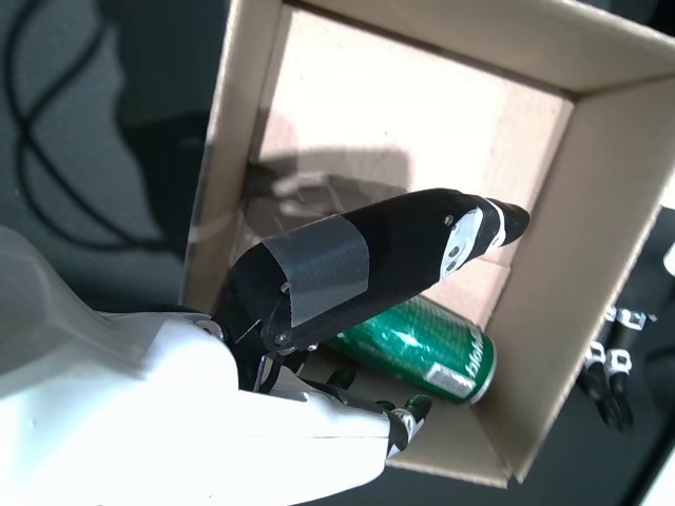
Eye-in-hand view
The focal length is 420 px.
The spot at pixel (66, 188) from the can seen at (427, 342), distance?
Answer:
24.9 centimeters
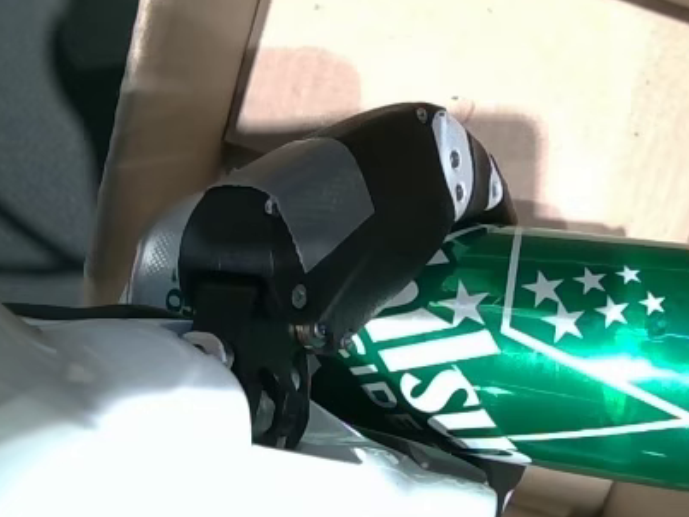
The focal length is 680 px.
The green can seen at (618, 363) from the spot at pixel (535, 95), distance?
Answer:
15.3 centimeters
